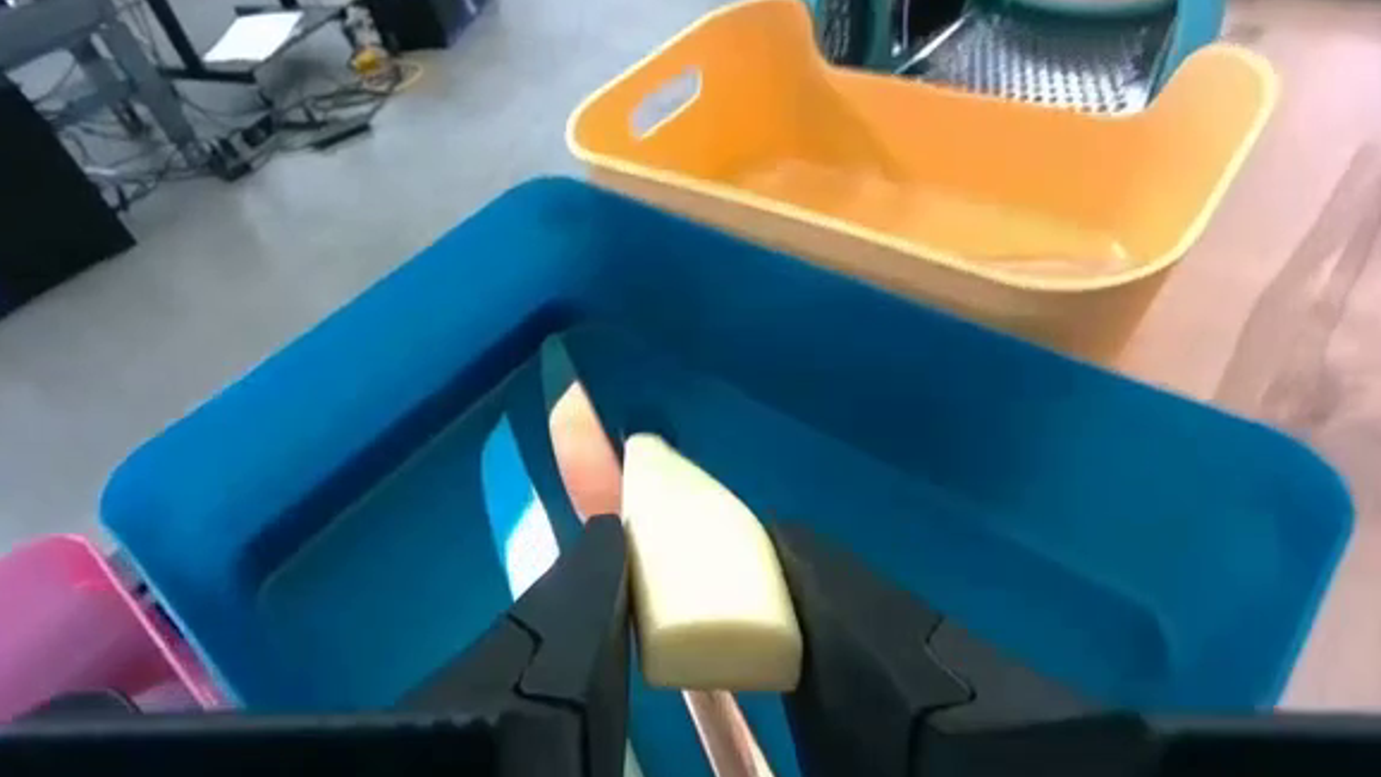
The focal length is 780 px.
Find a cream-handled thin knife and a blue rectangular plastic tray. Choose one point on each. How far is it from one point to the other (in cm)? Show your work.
Cream-handled thin knife: pixel (691, 565), depth ≈ 9.0 cm
Blue rectangular plastic tray: pixel (1150, 445), depth ≈ 19.5 cm
Gap across the image ≈ 12.6 cm
Depth gap = 19.5 − 9.0 = 10.5 cm
Straight-line distance = √(gap across the image² + depth gap²) = √(12.6² + 10.5²) = 16.4 cm
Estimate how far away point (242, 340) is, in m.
1.847
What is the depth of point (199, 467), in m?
0.233
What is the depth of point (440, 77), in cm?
264.3
